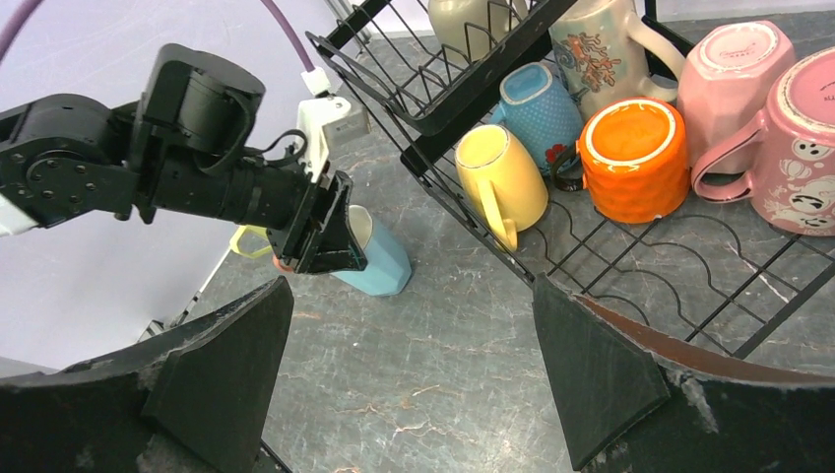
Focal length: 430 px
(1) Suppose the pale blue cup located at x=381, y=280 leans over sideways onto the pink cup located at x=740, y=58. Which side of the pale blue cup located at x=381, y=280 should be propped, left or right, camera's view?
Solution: right
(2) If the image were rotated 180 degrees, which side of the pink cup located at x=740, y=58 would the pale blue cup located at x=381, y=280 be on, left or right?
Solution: right
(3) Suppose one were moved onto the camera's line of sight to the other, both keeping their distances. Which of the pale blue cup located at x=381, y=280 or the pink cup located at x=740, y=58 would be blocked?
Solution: the pale blue cup
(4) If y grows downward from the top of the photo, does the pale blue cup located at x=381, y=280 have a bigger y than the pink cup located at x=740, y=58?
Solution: yes
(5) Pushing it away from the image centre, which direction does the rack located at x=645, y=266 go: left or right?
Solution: right
